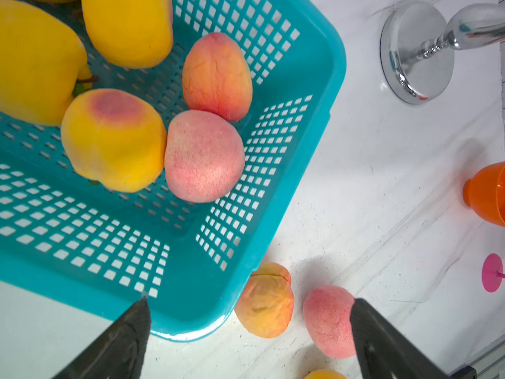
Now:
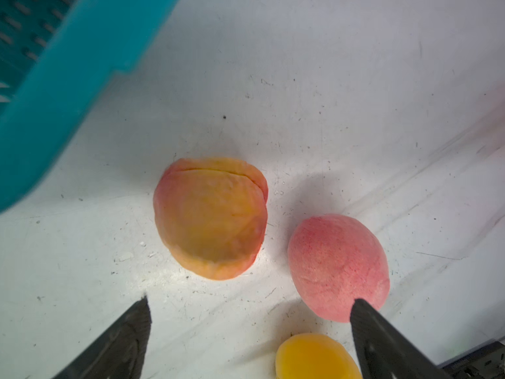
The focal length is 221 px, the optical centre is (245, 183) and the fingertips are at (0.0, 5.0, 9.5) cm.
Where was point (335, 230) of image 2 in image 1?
[331, 299]
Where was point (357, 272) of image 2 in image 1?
[347, 325]
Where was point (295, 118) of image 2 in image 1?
[300, 225]
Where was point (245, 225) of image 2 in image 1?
[281, 305]
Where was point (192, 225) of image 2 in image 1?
[257, 309]
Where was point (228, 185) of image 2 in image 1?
[273, 284]
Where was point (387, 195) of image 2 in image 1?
[364, 263]
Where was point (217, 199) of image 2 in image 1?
[269, 293]
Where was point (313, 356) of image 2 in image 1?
out of view
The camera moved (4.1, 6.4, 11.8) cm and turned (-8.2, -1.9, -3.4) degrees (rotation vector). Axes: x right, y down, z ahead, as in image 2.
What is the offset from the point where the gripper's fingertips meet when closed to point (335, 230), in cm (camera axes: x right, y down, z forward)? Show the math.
Match in image 1: (331, 299)
Lens distortion: small, but non-square pixels can throw off triangulation
Depth ≈ 15.7 cm
Right of the camera ≈ 6.4 cm
Down from the camera ≈ 3.1 cm
From the fingertips = (right, down, depth) - fingertips = (6.4, 3.1, 15.7) - (0.0, 5.0, 9.5) = (6.4, -1.9, 6.2) cm
Between the fingers? no
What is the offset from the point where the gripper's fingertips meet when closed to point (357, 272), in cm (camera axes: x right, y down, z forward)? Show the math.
Match in image 1: (347, 325)
Lens distortion: small, but non-square pixels can throw off triangulation
Depth ≈ 14.5 cm
Right of the camera ≈ 7.3 cm
Down from the camera ≈ 5.4 cm
From the fingertips = (right, down, depth) - fingertips = (7.3, 5.4, 14.5) - (0.0, 5.0, 9.5) = (7.3, 0.4, 5.0) cm
Between the fingers? no
